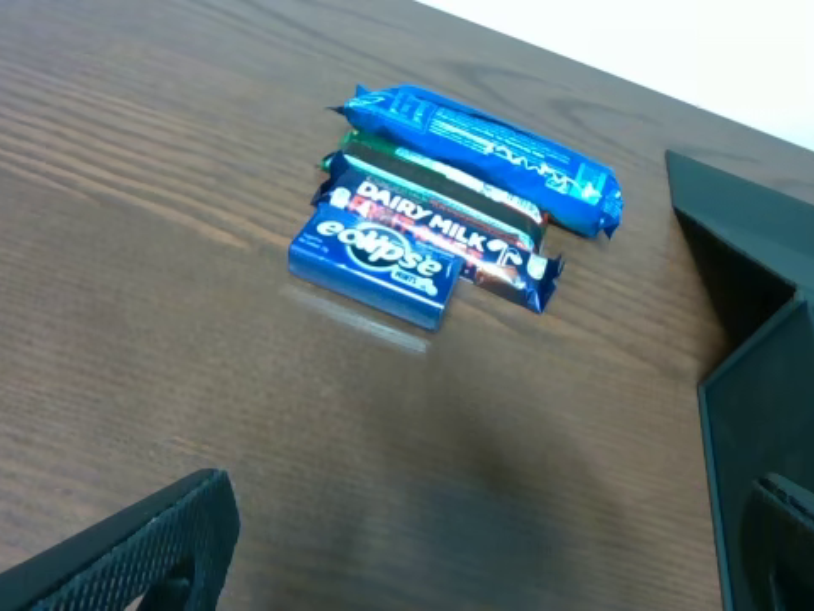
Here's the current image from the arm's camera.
Query: how far to strafe and how far to raise or lower to aim at the blue wrapper located at x=531, y=167
(in centimeters)
Result: right by 2.8, up by 0.2
Query: Is the blue wrapper located at x=531, y=167 beyond where the jaws end up after a 30 centimeters advance along their pointing direction? (Y/N)
Result: N
